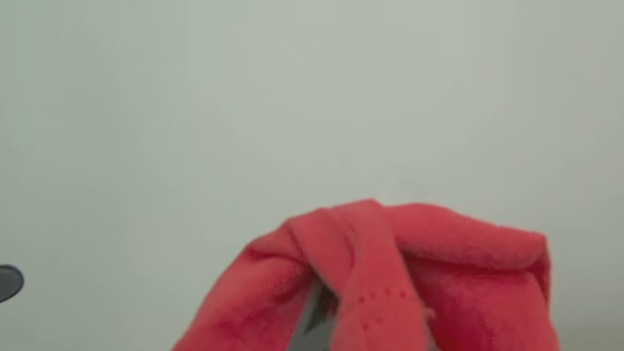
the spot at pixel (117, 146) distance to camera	28 inches
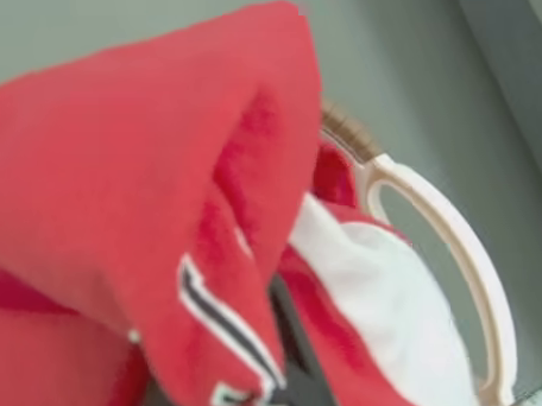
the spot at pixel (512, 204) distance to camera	18 inches
